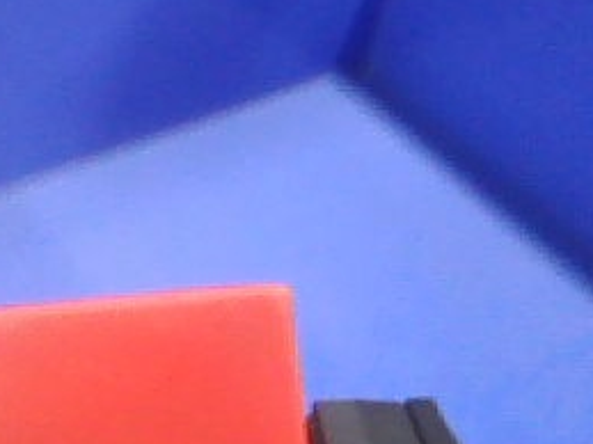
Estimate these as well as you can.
> For this image, is the surface at (x=65, y=227) less than 30 inches away from the camera?
Options: Yes | No
Yes
> How far is the surface at (x=255, y=417) from me, looking through this camera?
Options: 1.8 inches | 4.0 inches | 8.6 inches | 0.8 inches
4.0 inches
> Looking from the camera, how much further away is the surface at (x=282, y=131) than the surface at (x=481, y=401)?
Options: 1.1 inches | 2.0 inches | 3.6 inches
3.6 inches
> Taking depth into account, what's the distance between the surface at (x=255, y=417) and the surface at (x=481, y=401)?
Options: 14.3 inches | 30.8 inches
14.3 inches
> Less than 40 inches from the camera: is that where the surface at (x=486, y=312) is?
Options: Yes | No
Yes
> Work out how far the surface at (x=85, y=168) is from the camera's viewpoint.
Options: 28.3 inches | 19.5 inches
19.5 inches
> Please report the distance between the lens and the surface at (x=120, y=275).
Options: 17.8 inches | 26.5 inches | 12.0 inches | 39.4 inches
17.8 inches
> Next, the distance between the surface at (x=486, y=312) and the surface at (x=85, y=168).
Options: 15.6 inches | 7.2 inches
7.2 inches
